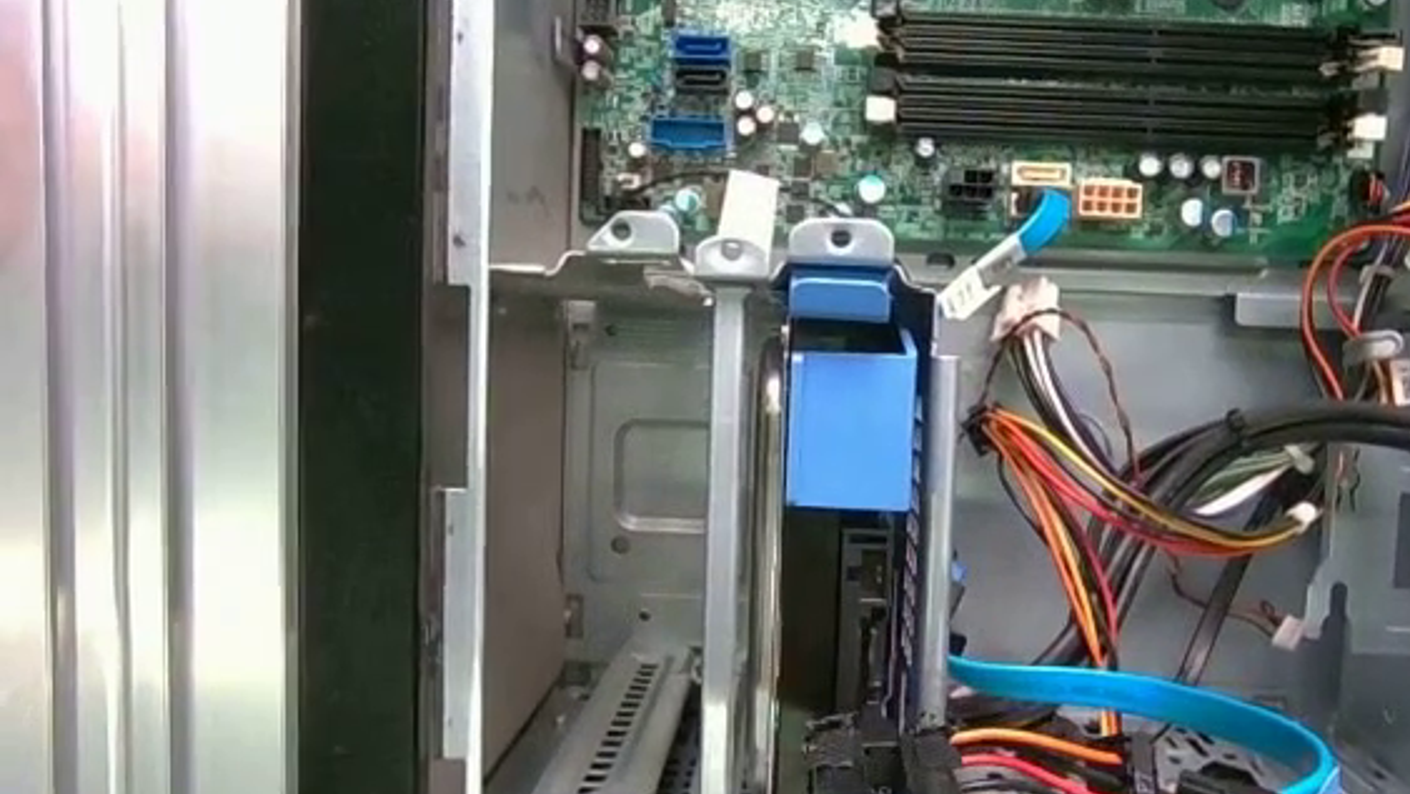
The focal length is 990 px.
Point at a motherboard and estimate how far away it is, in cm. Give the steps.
Location: (920, 3)
Endpoints: (577, 23), (1391, 23)
Span in pixels = 1391 - 577 = 814 px
Actual span ≈ 24.4 cm
Distance from the camera = focal length * actual span / span in pixels = 990 * 24.4 / 814 = 29.7 cm
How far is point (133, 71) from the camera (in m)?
0.15
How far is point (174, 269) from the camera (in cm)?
14.9
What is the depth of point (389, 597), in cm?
15.2
